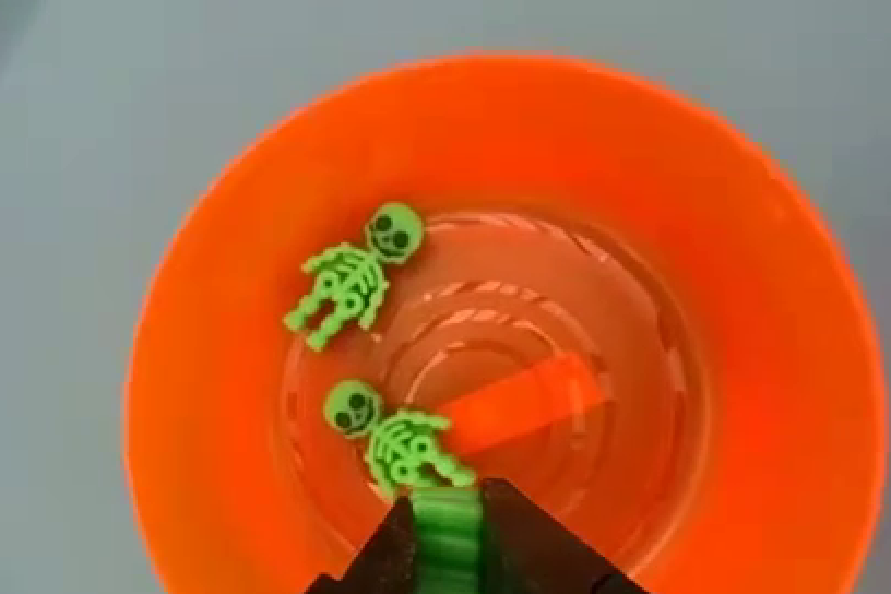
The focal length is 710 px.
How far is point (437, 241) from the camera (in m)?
0.148
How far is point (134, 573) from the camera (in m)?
0.173
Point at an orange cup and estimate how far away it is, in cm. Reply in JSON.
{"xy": [540, 138], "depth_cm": 12.1}
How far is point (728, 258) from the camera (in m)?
0.115
